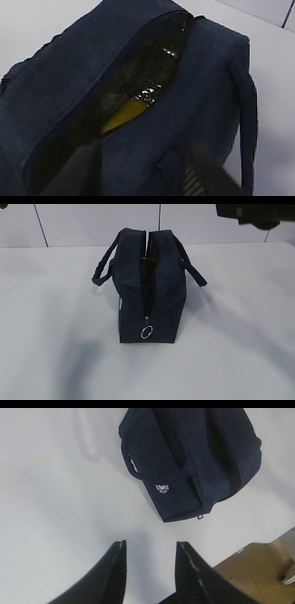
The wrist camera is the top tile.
Do I correct left or right to get aligned with the yellow lemon near (121, 116)? Tell me briefly.
The answer is left.
Measured only along the gripper's pointing direction, how far away from the fingertips is the yellow lemon near (121, 116)? Tell me briefly.
Around 182 millimeters forward.
